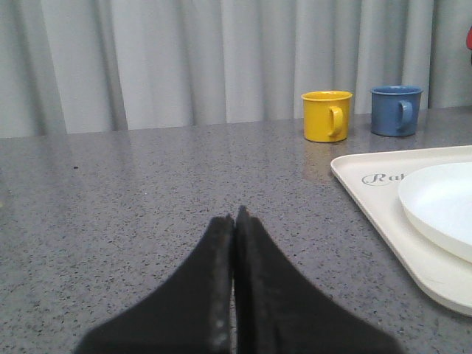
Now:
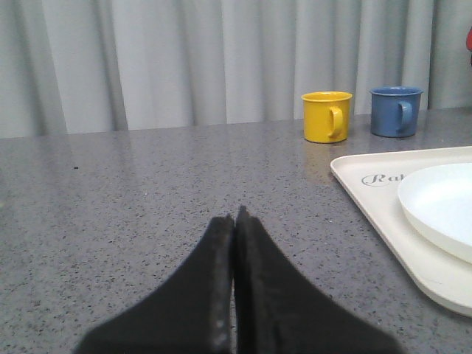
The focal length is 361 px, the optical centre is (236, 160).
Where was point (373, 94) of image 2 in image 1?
[373, 93]
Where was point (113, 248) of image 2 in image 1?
[113, 248]
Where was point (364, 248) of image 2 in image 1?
[365, 248]
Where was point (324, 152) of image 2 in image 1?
[324, 151]
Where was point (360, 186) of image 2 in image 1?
[360, 186]
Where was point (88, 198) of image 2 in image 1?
[87, 197]
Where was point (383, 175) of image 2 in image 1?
[383, 175]
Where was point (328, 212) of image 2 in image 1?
[328, 211]
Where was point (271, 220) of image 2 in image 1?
[271, 220]
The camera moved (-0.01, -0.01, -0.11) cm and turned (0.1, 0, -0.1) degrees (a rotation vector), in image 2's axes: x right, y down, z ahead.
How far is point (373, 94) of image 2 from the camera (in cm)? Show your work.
Same point in image 1: (373, 93)
Lens distortion: small
Corrected for the turn = (373, 93) rotated by (-0.1, 0, 0.1) degrees = (373, 94)
Disparity in x = 373 − 373 = 0 px, too small to triangulate
Estimated depth ≈ 58.0 cm
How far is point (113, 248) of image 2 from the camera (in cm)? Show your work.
Same point in image 1: (113, 248)
Lens distortion: small
Corrected for the turn = (113, 248) rotated by (-0.1, 0, 0.1) degrees = (113, 248)
Disparity in x = 113 − 113 = 0 px, too small to triangulate
Estimated depth ≈ 31.3 cm
